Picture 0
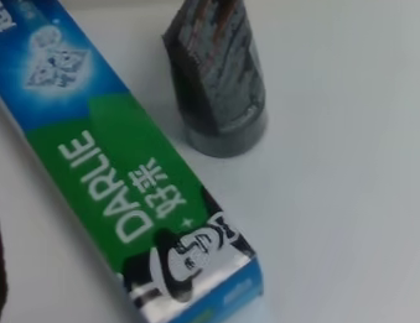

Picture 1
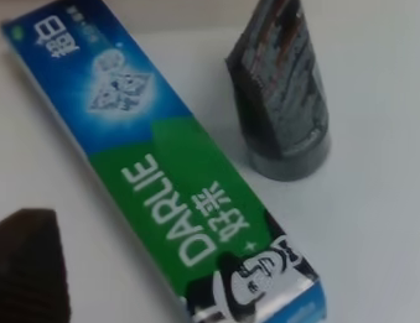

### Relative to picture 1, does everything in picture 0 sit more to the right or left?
left

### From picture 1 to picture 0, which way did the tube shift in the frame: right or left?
left

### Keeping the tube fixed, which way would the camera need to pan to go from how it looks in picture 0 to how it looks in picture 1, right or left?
left

